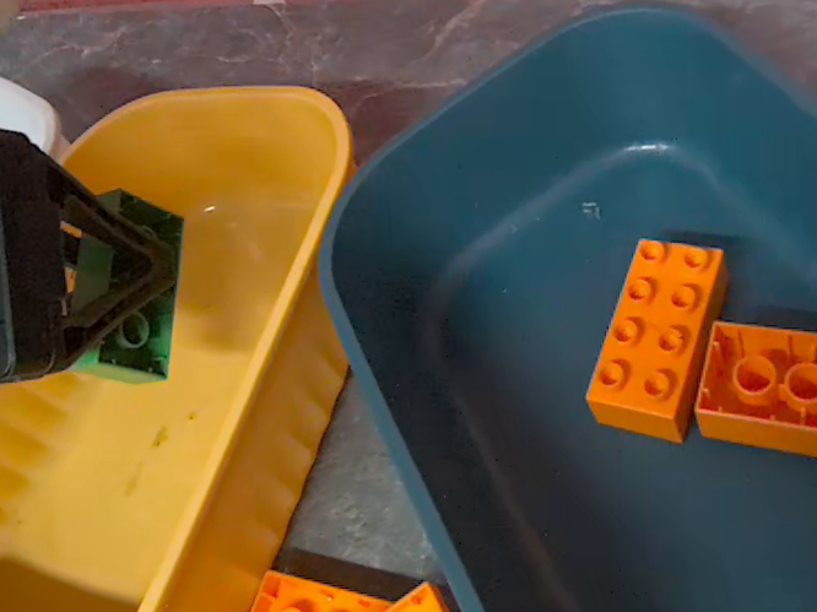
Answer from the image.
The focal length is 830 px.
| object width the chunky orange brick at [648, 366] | 1.3 inches |
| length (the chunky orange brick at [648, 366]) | 2.6 inches |
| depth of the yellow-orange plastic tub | 13.9 inches |
